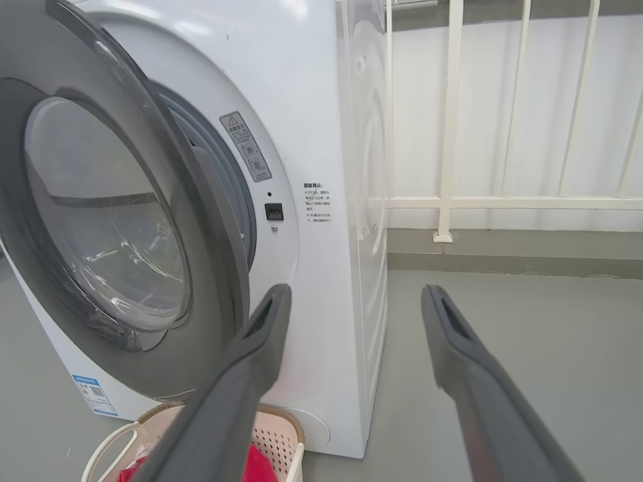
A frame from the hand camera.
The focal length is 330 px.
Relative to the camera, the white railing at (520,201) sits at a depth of forty-one inches.
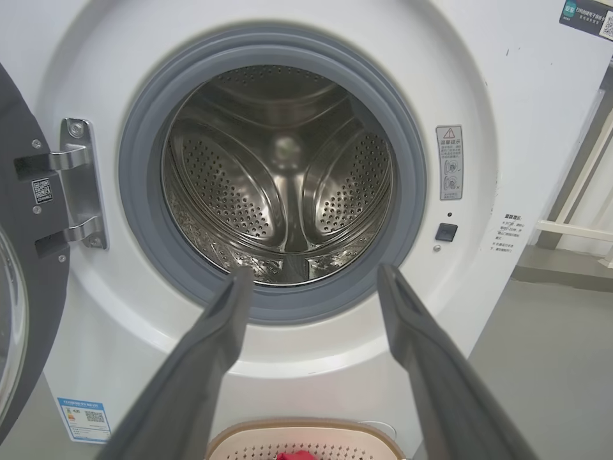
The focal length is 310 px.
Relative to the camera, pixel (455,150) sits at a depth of twelve inches.
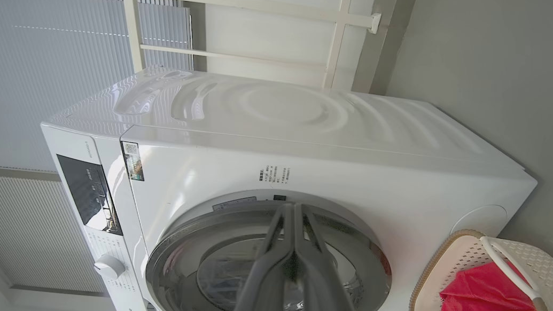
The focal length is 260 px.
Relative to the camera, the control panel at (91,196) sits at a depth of seventeen inches.
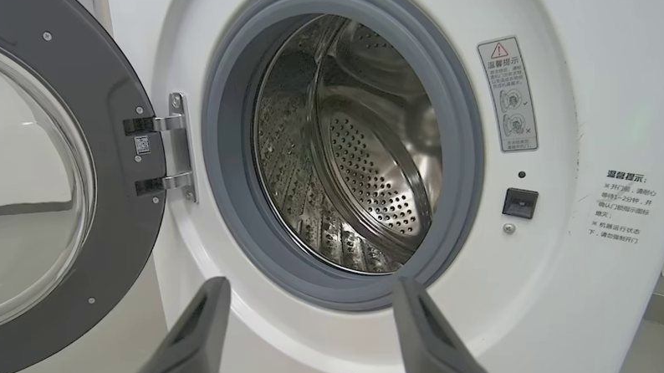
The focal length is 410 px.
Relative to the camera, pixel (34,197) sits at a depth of sixteen inches.
